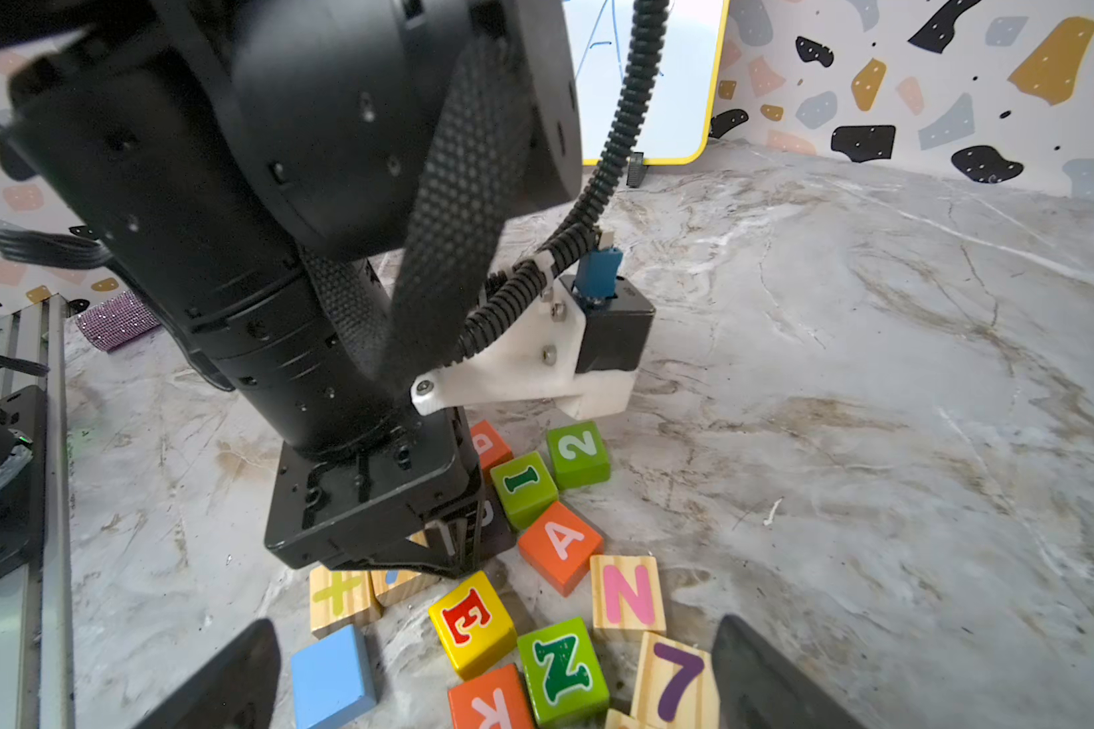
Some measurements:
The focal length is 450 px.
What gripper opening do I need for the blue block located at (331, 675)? About 32 mm
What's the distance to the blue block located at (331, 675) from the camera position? About 189 mm
